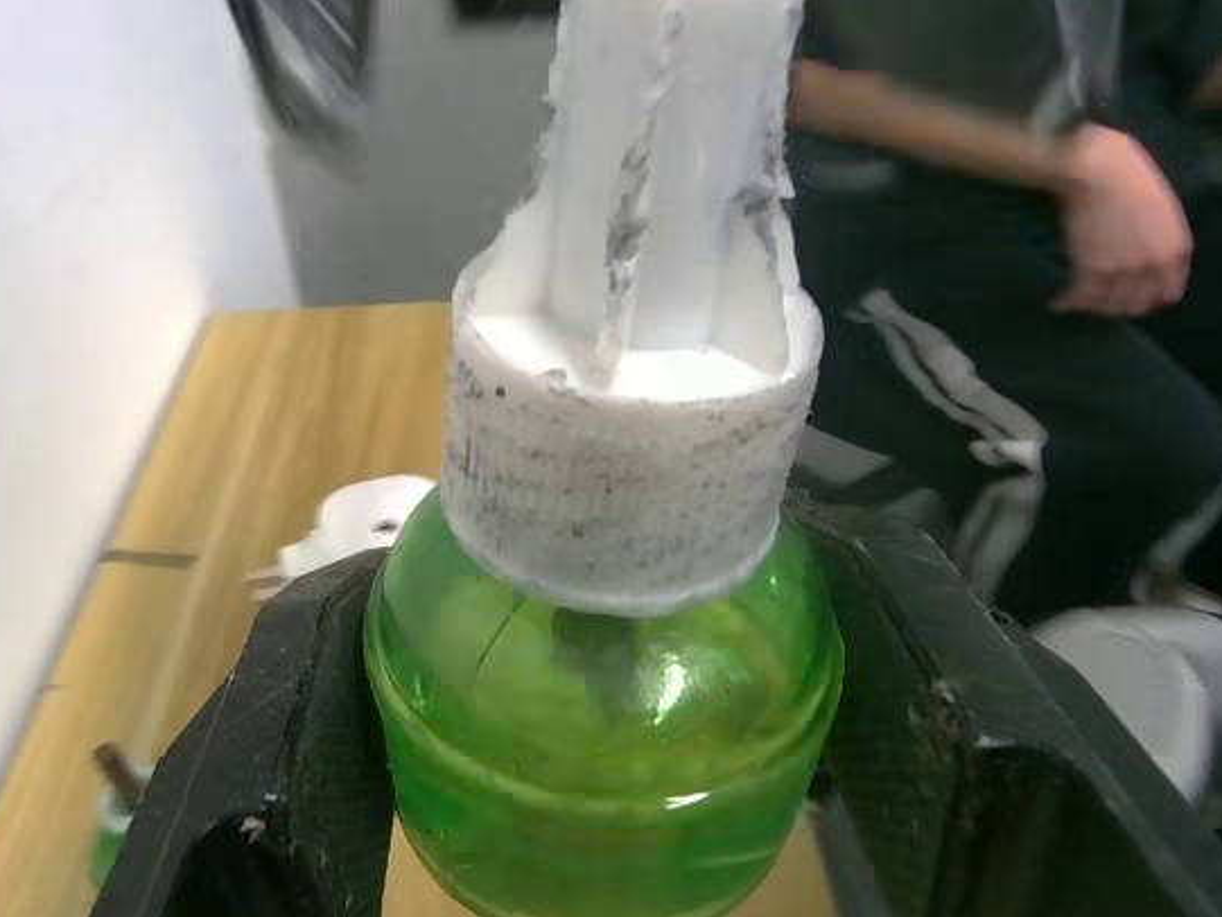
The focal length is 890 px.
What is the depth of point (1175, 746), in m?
0.285
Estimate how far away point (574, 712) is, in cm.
6.7
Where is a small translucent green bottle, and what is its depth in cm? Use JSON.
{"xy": [599, 773], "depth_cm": 6.8}
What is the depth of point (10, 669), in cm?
35.4
